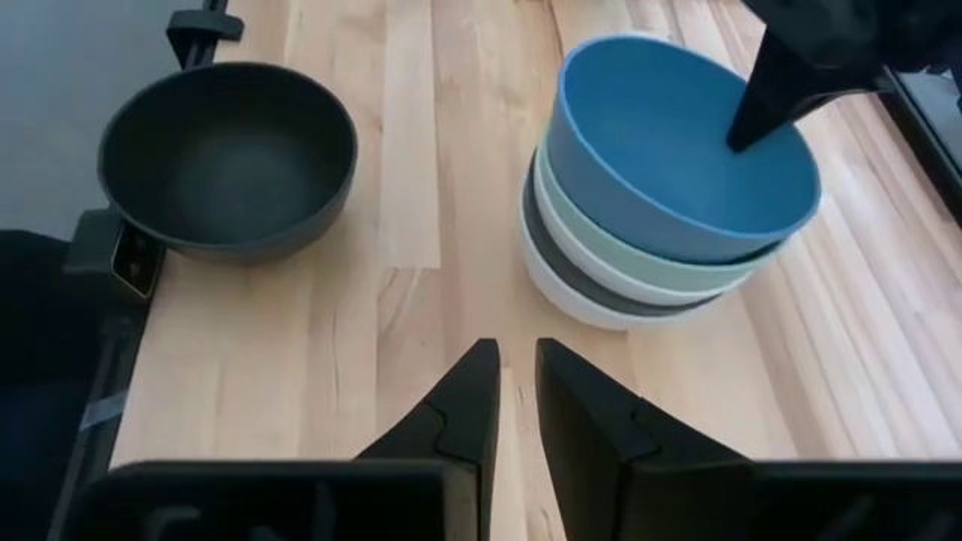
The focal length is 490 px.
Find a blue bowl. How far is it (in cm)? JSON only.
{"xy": [696, 202], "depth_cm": 31.9}
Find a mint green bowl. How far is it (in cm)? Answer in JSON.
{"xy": [663, 272], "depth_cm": 24.6}
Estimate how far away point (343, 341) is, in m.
0.328
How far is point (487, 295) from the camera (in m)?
0.362
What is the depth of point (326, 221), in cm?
30.9
